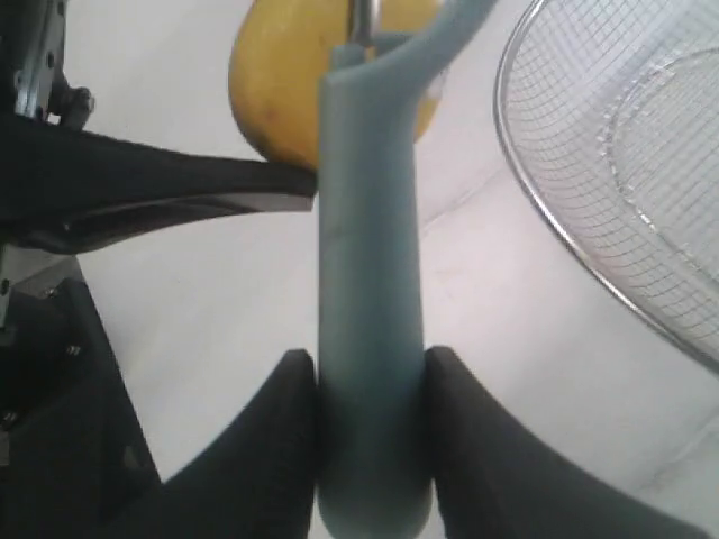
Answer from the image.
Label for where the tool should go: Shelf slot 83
**What's the as-the-crow-flies distance from the peeler handle at pixel (x=369, y=293) to the spot at (x=164, y=505)?**
Roughly 4.9 centimeters.

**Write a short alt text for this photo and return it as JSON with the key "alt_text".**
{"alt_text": "A robot gripper holds a tool by its handle over a pale surface, near a yellow object and a round metal container."}

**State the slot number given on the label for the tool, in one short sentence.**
The tool should go in slot 83.

**How far does the camera sit from the peeler handle at pixel (x=369, y=293)?**
Roughly 10.2 centimeters.

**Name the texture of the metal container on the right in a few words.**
fine wire mesh

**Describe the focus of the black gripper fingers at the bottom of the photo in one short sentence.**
The gripper fingers at the bottom look soft and blurry.

